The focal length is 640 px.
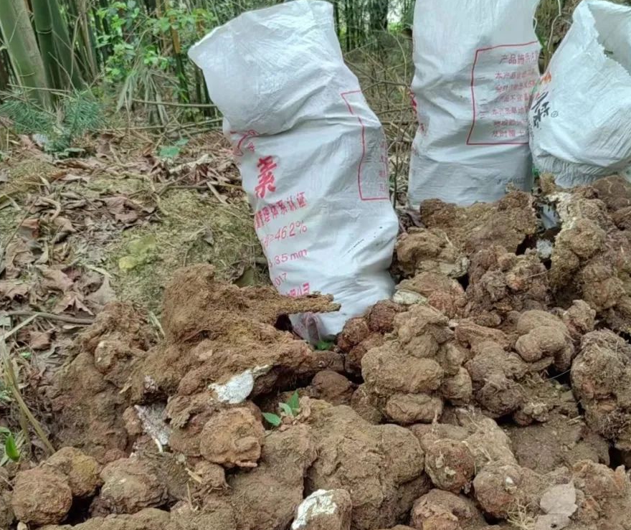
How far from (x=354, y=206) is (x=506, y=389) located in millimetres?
729

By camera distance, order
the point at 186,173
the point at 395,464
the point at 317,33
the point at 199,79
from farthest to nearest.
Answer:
the point at 199,79 > the point at 186,173 > the point at 317,33 > the point at 395,464

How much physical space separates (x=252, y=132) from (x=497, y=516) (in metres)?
1.21

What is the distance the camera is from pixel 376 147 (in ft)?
6.30

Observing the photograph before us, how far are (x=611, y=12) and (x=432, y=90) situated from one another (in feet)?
2.03

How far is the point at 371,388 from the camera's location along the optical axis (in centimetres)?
132

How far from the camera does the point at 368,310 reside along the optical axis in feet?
5.41

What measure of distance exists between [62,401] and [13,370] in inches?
8.7

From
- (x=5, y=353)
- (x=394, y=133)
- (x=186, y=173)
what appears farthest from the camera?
(x=394, y=133)

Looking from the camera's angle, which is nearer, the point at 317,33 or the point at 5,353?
the point at 5,353

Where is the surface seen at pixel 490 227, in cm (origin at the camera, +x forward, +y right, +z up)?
(179, 49, 10)

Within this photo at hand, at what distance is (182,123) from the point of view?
3.35 metres

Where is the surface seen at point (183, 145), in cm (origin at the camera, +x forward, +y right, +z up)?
(298, -61, 56)

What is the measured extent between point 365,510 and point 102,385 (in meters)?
0.64

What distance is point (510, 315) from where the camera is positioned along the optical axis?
1.57m

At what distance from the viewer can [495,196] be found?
2.17m

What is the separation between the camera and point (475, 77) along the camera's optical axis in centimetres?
205

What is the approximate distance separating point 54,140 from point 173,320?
1.68 meters

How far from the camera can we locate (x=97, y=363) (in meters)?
1.41

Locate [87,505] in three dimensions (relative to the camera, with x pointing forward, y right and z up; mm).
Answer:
(1219, -429, -451)

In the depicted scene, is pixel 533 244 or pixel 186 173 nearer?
pixel 533 244

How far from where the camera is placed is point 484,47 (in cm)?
201
